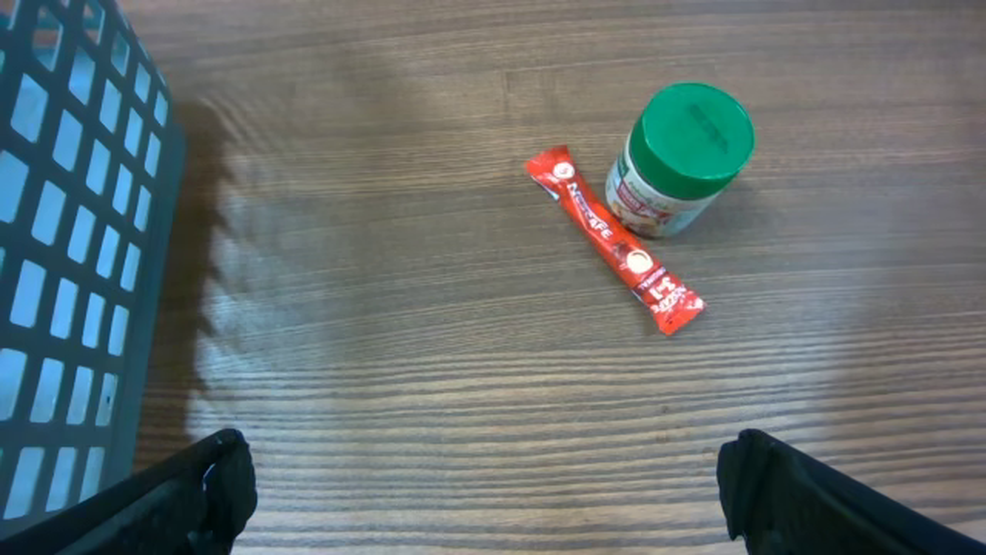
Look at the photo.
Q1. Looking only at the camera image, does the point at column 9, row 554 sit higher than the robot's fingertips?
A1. No.

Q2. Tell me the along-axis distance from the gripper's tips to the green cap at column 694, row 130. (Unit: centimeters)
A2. 22.1 cm.

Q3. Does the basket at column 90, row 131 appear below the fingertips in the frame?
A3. No.

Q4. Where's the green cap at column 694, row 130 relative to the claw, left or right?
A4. Right.

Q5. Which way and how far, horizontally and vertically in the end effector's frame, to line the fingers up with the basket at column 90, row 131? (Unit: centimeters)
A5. 19.7 cm to the left / 3.1 cm up.

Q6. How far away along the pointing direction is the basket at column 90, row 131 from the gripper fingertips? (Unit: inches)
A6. 7.0 in.

